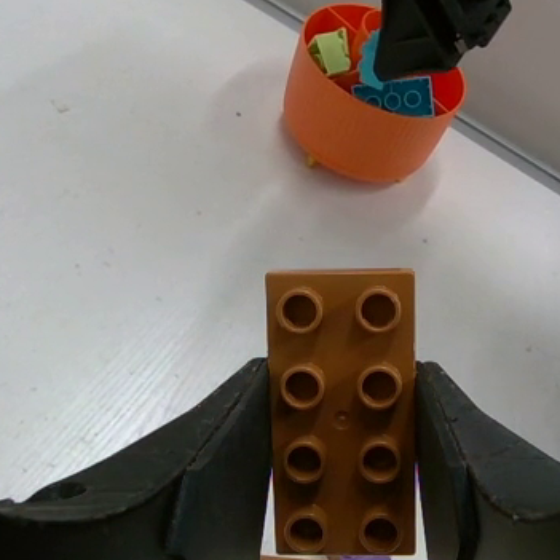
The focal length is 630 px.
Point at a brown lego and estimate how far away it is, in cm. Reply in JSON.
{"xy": [339, 324], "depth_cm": 13.8}
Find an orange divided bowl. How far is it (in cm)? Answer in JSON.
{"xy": [359, 141], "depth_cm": 51.1}
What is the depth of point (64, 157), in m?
0.474
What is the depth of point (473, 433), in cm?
9.7
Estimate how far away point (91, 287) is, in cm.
42.3
